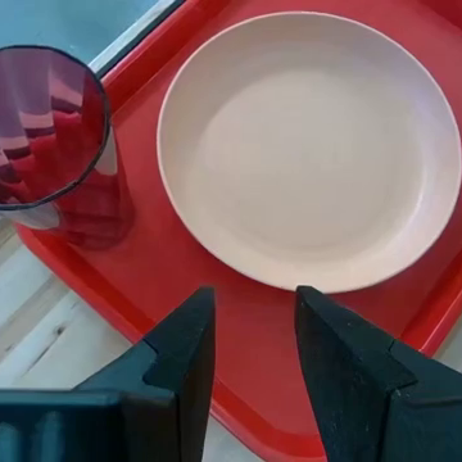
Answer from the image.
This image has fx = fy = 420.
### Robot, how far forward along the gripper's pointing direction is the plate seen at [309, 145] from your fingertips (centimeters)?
28.1 centimeters

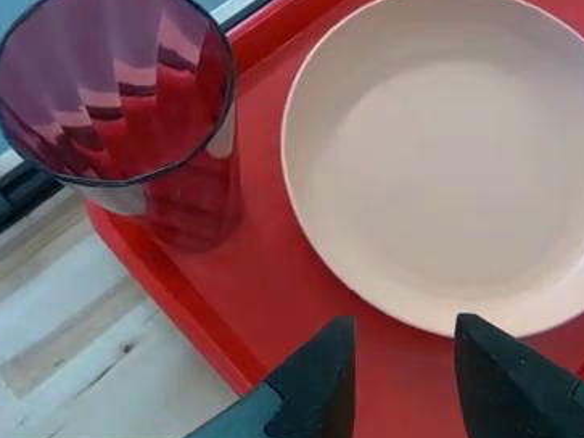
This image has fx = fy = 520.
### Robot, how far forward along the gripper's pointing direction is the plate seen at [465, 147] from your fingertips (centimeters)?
28.3 centimeters

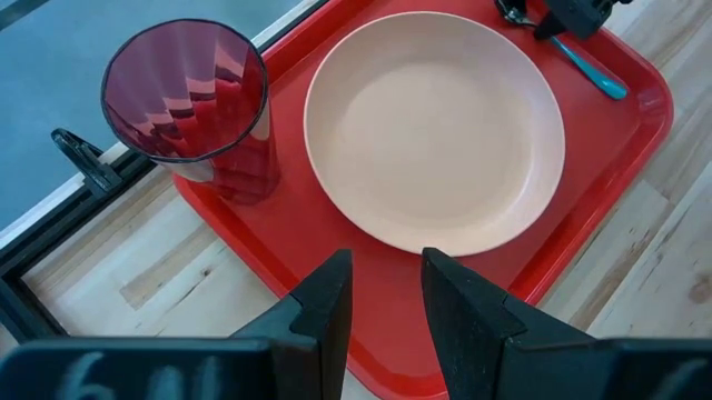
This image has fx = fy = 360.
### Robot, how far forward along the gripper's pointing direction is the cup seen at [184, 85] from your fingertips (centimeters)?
15.9 centimeters

